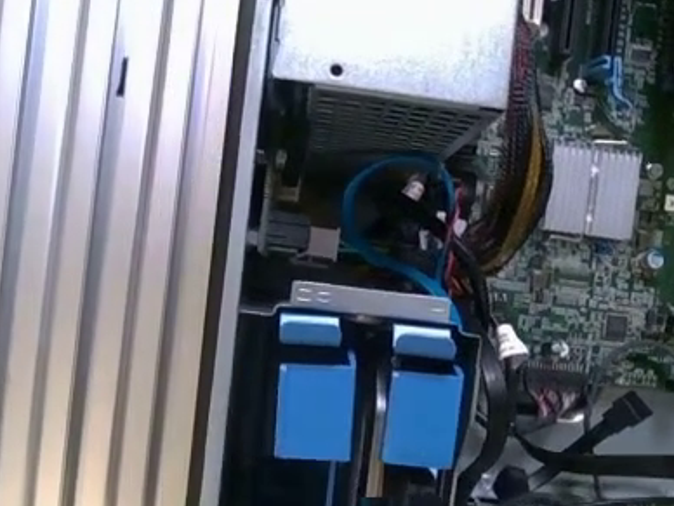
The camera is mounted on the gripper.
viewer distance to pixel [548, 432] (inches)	13.1
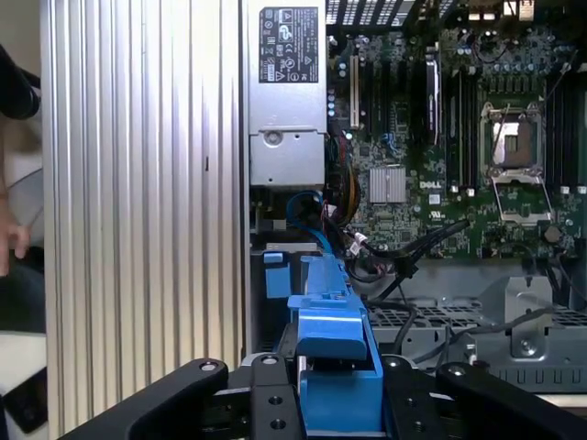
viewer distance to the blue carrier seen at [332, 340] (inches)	4.2
